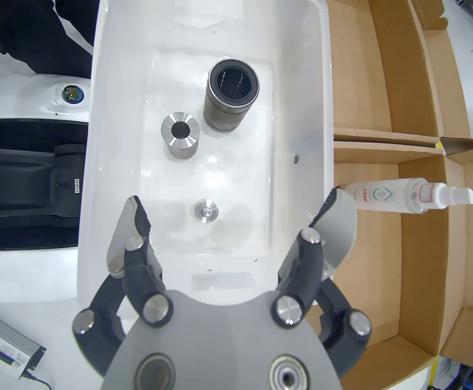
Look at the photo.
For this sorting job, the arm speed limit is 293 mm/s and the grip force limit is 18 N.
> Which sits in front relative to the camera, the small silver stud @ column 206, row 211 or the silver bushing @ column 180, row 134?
the silver bushing
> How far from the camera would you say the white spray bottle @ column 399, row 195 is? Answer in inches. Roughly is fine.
7 inches
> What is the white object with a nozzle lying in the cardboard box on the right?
It is a plastic spray bottle.
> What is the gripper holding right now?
The gripper is not holding anything; its jaws are open and empty.
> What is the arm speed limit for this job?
293 mm/s
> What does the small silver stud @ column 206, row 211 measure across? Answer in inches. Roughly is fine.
1 inch
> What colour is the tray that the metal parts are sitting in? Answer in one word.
White
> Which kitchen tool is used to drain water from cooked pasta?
A colander
